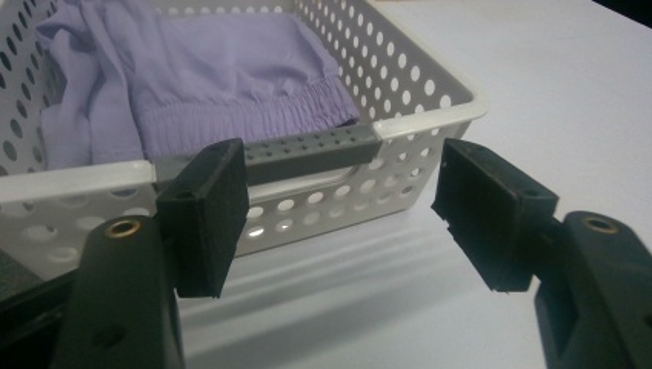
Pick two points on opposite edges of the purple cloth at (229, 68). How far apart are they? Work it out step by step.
Real size ≈ 15.9 cm
Endpoints: (67, 83), (332, 59)
Size in the image = √((332 - 67)² + (83 - 59)²) = 266 px
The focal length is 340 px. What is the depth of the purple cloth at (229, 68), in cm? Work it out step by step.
Distance = focal length × real size / size in the image = 340 × 15.9 / 266 = 20.3 cm
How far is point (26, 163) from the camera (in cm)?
14.9
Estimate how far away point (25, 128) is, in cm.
15.5
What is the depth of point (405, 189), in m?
0.192
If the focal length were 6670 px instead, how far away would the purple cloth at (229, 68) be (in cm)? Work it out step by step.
Distance = focal length × real size / size in the image = 6670 × 15.9 / 266 = 398.7 cm
